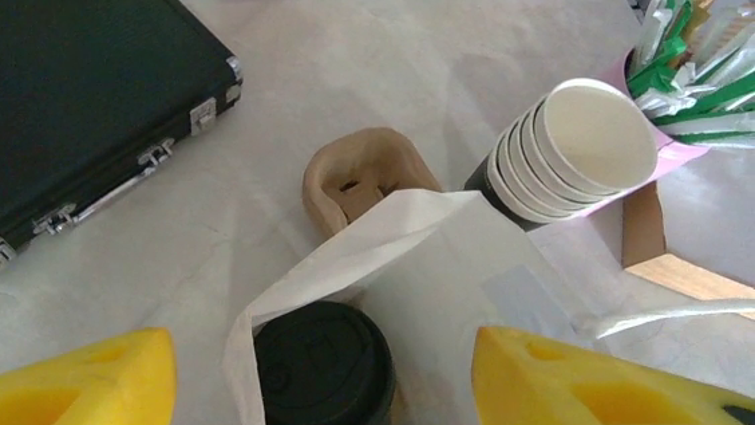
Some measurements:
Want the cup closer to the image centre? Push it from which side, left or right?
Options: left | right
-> right
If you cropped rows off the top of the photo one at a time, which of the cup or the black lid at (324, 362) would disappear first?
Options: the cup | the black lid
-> the cup
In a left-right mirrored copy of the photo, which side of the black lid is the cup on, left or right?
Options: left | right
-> left
